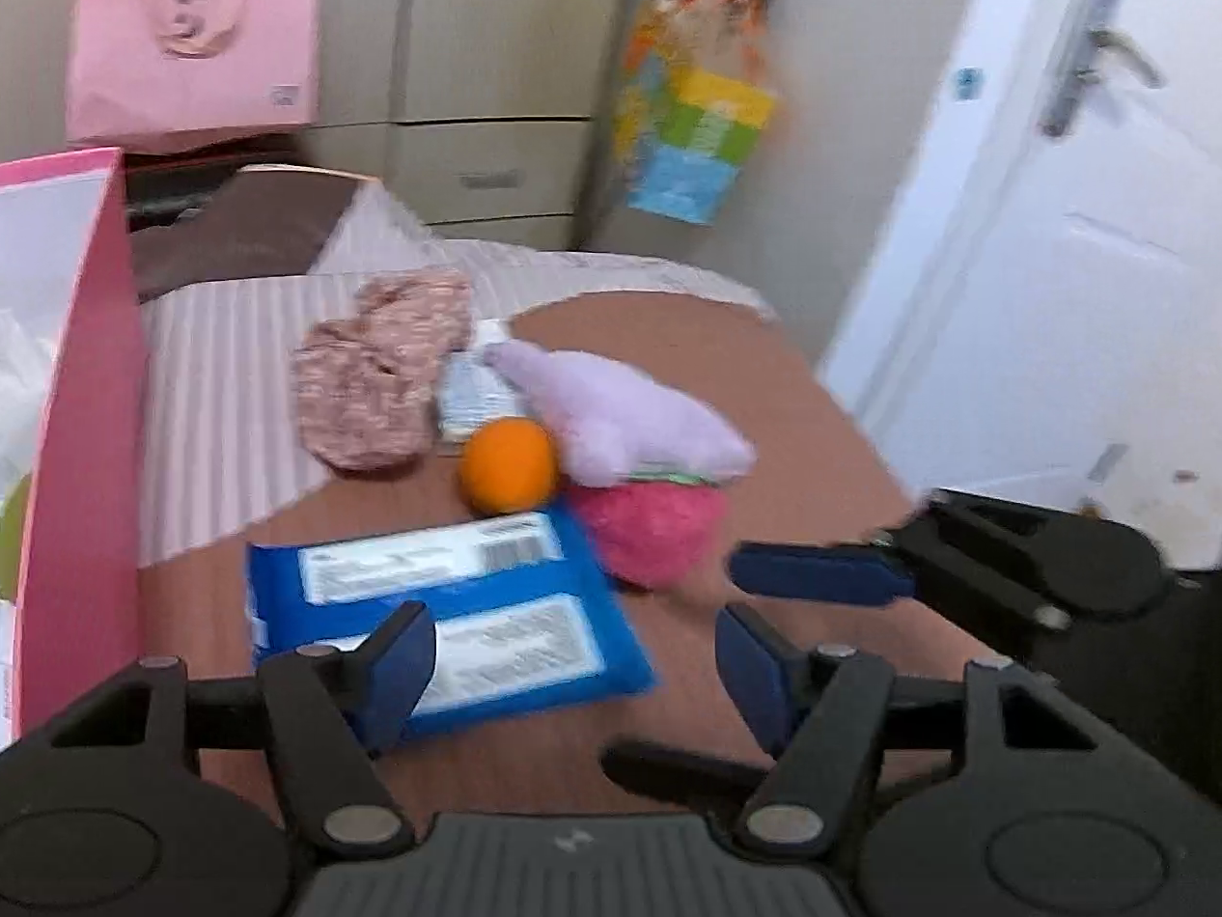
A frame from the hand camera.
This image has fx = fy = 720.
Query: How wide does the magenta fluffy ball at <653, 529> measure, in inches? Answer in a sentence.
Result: The magenta fluffy ball at <653, 529> is roughly 2.0 in across.
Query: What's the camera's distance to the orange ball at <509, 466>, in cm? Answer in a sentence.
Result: The camera is separated from the orange ball at <509, 466> by 27.0 cm.
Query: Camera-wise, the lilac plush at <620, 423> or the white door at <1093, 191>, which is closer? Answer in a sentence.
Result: Of the lilac plush at <620, 423> and the white door at <1093, 191>, the camera is closer to the lilac plush.
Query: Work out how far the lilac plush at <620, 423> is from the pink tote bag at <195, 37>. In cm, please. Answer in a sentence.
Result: Measured point to point, the lilac plush at <620, 423> and the pink tote bag at <195, 37> are 77.7 cm apart.
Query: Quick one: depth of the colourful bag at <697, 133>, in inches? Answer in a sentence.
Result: Measured from the camera, the colourful bag at <697, 133> is 29.1 in away.
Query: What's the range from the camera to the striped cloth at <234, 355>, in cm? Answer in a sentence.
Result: The depth of the striped cloth at <234, 355> is 33.5 cm.
